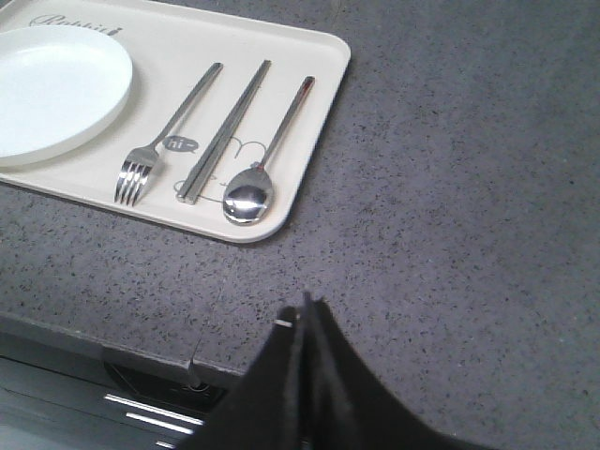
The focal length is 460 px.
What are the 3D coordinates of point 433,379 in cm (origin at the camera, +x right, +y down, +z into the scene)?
(8.2, 9.9, 28.0)

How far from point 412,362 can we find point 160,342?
15.7cm

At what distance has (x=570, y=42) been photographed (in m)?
0.494

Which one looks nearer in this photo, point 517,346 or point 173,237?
point 517,346

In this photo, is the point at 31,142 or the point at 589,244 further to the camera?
the point at 31,142

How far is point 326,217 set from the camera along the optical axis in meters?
0.354

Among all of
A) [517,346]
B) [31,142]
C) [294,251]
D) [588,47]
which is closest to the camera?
[517,346]

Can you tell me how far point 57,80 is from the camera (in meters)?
0.440

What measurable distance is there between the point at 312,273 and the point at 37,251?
19.8 centimetres

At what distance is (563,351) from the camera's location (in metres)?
0.291

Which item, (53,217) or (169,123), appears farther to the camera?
(169,123)

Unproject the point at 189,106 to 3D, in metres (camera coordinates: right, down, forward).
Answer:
(-0.099, -0.100, 0.428)

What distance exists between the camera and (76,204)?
0.359 meters

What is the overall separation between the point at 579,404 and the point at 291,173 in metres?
0.247

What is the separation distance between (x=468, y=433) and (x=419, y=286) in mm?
93

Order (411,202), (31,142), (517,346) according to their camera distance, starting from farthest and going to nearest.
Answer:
(31,142) → (411,202) → (517,346)

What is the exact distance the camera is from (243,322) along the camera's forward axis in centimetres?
30.1

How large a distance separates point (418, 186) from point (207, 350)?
20.5cm

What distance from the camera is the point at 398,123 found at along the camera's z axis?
41.7cm

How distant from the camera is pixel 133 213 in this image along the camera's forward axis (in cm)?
34.8

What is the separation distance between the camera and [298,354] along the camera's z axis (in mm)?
88

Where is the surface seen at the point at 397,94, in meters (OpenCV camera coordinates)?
(0.095, -0.115, 0.442)

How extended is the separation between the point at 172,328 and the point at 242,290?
5.1 cm
